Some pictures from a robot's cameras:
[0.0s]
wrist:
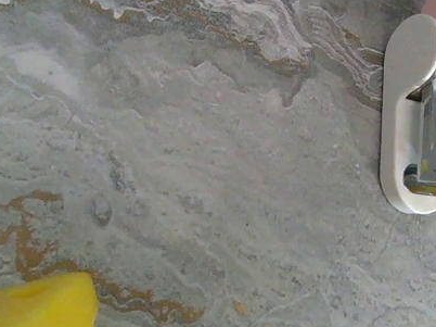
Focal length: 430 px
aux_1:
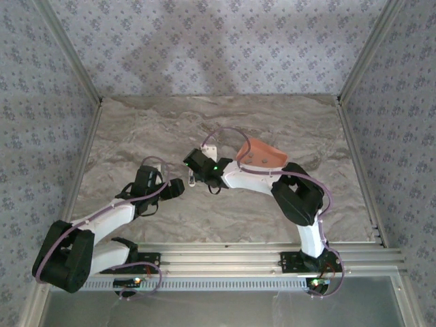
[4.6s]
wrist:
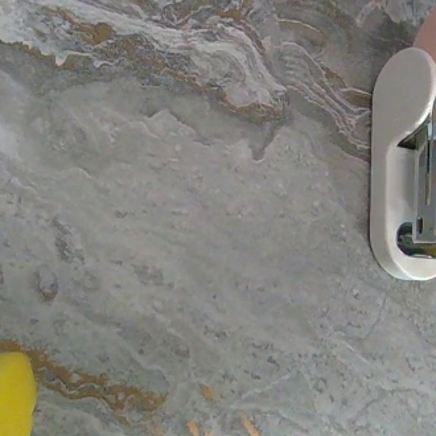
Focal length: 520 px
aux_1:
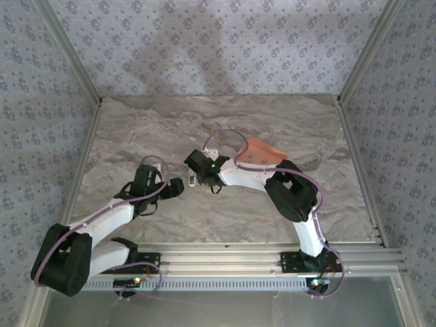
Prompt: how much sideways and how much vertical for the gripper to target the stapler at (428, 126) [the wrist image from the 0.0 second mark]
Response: right 5.1 cm, up 1.4 cm

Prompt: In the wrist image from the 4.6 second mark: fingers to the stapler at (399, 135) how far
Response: 8.6 cm

